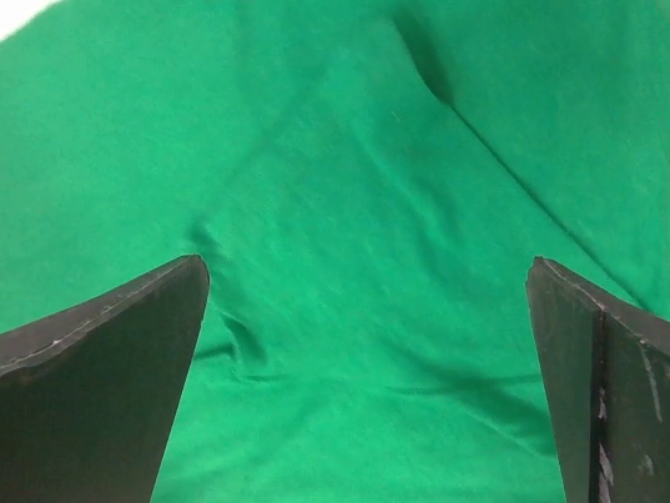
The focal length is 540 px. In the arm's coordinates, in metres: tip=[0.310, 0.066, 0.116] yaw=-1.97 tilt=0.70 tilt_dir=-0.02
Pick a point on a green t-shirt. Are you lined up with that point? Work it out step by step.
Green t-shirt: pixel (369, 102)
Spot straight below the gripper: (435, 196)
Gap right in the picture ≈ -0.030 m
Gap up in the picture ≈ 0.041 m
Picture right, in the arm's axes = (cos(yaw), sin(yaw)) = (cos(-1.97), sin(-1.97)) = (-0.389, -0.921)
Picture up, in the arm's axes = (-sin(yaw), cos(yaw)) = (0.921, -0.389)
Move = gap right · picture right + gap up · picture up = -0.030 · (-0.389, -0.921) + 0.041 · (0.921, -0.389) = (0.049, 0.012) m
Goal = tip + move = (0.310, 0.066) + (0.049, 0.012) = (0.359, 0.078) m
Length of the move = √(0.049² + 0.012²) = 0.050 m
Lined up (within 0.02 m)? 0.050 ≥ 0.02, so no
